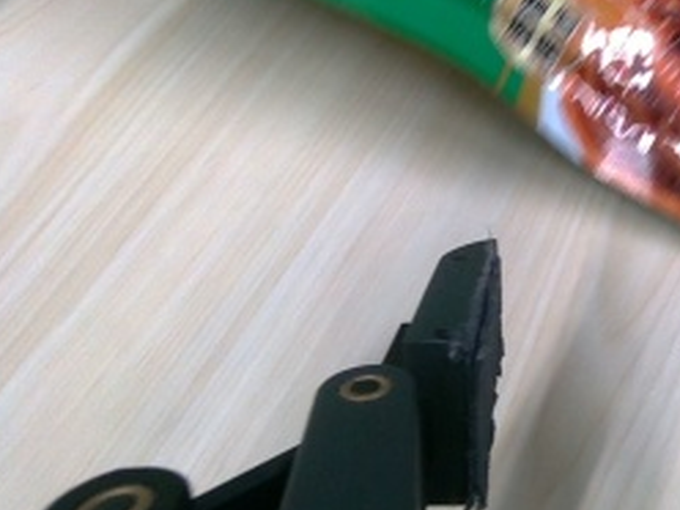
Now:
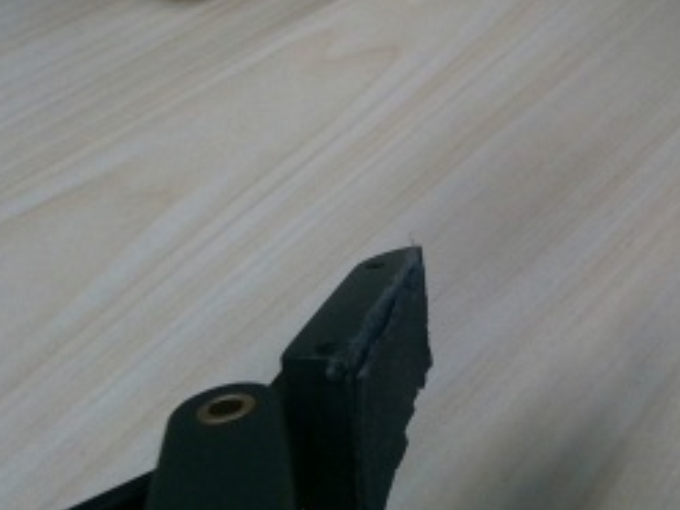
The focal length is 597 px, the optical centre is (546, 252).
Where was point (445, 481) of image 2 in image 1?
out of view
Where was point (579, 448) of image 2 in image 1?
out of view
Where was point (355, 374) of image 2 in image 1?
on the gripper
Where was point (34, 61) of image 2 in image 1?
out of view
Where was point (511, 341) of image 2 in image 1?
out of view
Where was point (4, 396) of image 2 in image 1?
out of view
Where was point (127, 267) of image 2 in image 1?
out of view
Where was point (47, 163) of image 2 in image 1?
out of view
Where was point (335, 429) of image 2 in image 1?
on the gripper
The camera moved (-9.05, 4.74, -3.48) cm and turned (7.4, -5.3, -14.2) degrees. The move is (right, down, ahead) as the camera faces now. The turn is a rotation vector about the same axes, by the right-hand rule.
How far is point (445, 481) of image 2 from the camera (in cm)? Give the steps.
Match in image 1: out of view, so can't triangulate
Depth ≈ 13.4 cm
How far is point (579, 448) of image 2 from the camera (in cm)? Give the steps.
Match in image 1: out of view, so can't triangulate
Depth ≈ 14.0 cm
